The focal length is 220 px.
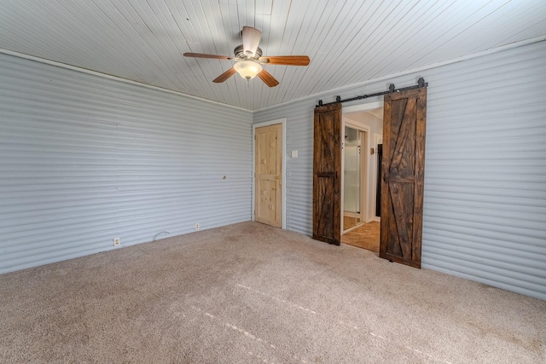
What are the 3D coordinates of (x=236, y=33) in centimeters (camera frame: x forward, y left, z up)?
(232, 38, 154)

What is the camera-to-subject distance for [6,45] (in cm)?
258

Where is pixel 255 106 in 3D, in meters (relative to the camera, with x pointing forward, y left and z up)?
(5.04, 0.39, 1.71)

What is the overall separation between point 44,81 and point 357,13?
3.88 metres

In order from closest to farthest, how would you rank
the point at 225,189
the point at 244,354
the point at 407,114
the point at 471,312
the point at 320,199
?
the point at 244,354 → the point at 471,312 → the point at 407,114 → the point at 320,199 → the point at 225,189

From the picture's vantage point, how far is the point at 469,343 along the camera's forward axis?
5.61 feet

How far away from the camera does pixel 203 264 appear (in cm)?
307

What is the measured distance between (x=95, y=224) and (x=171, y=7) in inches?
125

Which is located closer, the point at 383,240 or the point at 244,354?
the point at 244,354

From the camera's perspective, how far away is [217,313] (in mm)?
2039

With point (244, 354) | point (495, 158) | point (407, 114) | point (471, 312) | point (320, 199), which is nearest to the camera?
point (244, 354)

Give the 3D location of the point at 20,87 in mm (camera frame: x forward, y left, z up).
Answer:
(2787, 3162, 1184)

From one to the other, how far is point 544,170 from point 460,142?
0.76 metres

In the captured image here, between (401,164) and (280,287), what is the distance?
231cm

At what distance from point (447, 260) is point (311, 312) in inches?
81.2

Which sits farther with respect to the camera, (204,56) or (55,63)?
(55,63)

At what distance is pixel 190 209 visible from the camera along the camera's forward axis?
4.47 metres

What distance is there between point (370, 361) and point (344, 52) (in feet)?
9.90

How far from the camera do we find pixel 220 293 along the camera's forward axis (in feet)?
7.75

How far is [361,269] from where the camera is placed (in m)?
2.95

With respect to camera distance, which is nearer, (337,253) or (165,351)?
(165,351)

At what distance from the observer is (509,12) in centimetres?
194

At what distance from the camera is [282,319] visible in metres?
1.96
